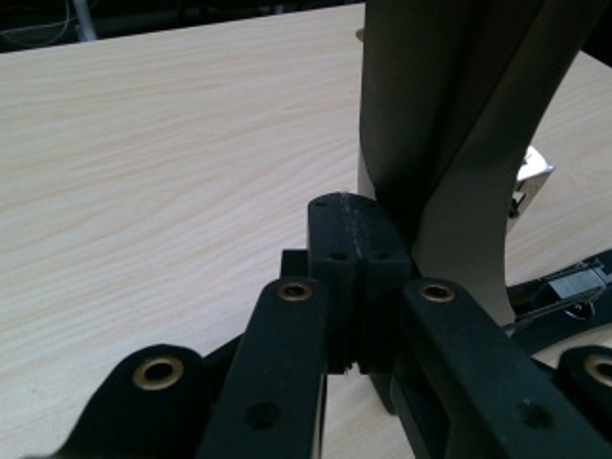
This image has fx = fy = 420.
Relative to the camera, the surface at [48, 199] sits at a depth of 10.9in.
The z-distance from the camera to the surface at [123, 52] is 15.7in.
distance from the surface at [429, 136] to the surface at [123, 52] is roughly 15.8in
The distance between the lens and the surface at [83, 90] is 14.0in.
As the crow flies, the surface at [150, 58] to the surface at [327, 222] is 14.4in.
Of the two, the surface at [150, 58] and the surface at [327, 222], the one nearest the camera is the surface at [327, 222].
